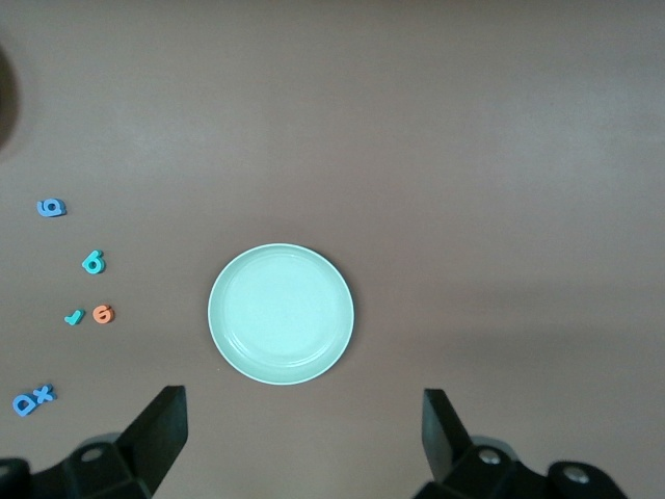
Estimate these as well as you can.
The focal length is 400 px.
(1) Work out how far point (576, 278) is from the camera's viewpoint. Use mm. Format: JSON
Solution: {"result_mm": 552}
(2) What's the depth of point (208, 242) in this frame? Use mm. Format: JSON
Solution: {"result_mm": 561}
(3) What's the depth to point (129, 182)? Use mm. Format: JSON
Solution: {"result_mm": 553}
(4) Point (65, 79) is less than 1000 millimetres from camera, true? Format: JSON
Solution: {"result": true}
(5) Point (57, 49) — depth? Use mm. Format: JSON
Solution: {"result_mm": 531}
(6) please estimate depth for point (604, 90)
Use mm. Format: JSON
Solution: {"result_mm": 518}
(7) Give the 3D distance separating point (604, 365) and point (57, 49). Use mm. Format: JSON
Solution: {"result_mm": 869}
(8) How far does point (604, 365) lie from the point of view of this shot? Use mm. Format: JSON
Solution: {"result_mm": 567}
